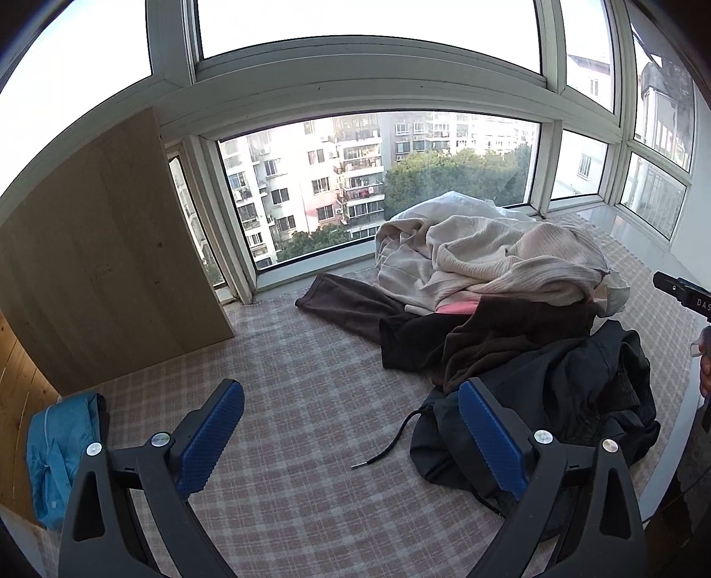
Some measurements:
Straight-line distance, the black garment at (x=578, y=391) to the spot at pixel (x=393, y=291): 32 cm.
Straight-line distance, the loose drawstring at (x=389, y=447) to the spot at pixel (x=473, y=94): 59 cm.
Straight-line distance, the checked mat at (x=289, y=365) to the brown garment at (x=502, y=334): 29 cm.
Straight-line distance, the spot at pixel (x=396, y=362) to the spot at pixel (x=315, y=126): 40 cm.
